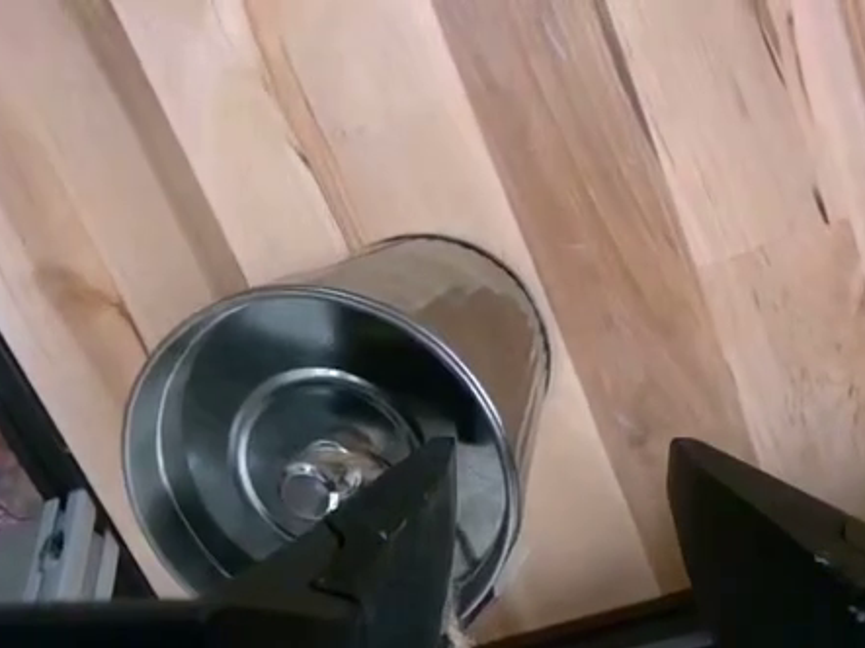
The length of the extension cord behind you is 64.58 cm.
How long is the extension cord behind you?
64.58 cm
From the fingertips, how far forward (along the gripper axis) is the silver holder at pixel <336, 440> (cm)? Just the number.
0.8
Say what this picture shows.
A shiny metal container with a small object inside it sits on a wooden surface, with the dark jaws of a gripper reaching in from the bottom.
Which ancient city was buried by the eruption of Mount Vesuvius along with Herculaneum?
Pompeii was buried by the eruption in AD 79.
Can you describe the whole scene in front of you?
A shiny, open metal container stands on a surface of light and darker wood planks, and a small shiny object lies inside it. Two dark gripper fingers come in from the bottom, one of them overlapping the container's rim. Dark and grey hardware is partly visible at the lower left edge.
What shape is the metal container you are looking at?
It is cylindrical, with a round open top.
